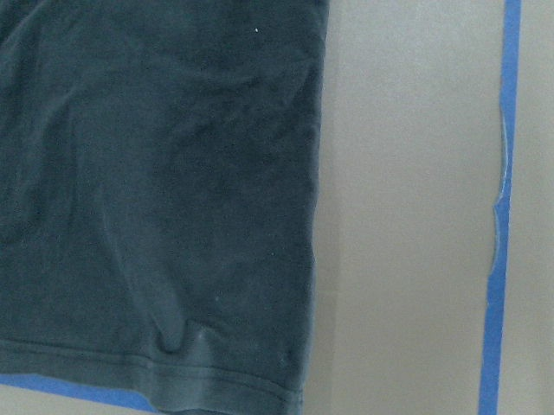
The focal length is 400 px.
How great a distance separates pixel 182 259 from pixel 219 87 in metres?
0.113

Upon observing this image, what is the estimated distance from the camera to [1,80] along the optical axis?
0.274 meters

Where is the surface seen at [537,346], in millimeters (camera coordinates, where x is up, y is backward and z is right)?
(-79, -223, 145)

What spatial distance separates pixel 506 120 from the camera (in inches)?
9.51

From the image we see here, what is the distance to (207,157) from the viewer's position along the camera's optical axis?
10.08 inches

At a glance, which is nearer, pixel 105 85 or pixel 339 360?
pixel 339 360

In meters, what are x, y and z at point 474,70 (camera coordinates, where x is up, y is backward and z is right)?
(0.084, -0.248, 0.122)

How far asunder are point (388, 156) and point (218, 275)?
0.127 meters

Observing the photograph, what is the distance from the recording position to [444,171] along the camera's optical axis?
241 millimetres

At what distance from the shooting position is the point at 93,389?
0.814 feet

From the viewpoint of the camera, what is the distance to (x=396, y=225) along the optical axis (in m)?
0.240

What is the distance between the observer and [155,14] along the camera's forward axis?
0.903 feet

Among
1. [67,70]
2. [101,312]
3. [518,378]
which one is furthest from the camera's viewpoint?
[67,70]

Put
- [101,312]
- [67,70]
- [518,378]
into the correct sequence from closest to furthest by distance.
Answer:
[518,378] → [101,312] → [67,70]

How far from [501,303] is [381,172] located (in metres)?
0.101

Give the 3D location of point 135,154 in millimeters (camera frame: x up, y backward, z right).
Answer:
(34, -260, -93)

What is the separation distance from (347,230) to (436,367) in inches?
3.64

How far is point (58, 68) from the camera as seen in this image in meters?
0.276

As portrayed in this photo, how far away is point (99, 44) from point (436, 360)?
29.7cm

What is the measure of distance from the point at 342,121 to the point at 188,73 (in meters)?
0.107

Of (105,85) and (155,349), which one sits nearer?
(155,349)

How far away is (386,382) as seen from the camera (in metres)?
0.229

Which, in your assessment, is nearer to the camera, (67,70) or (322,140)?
(322,140)
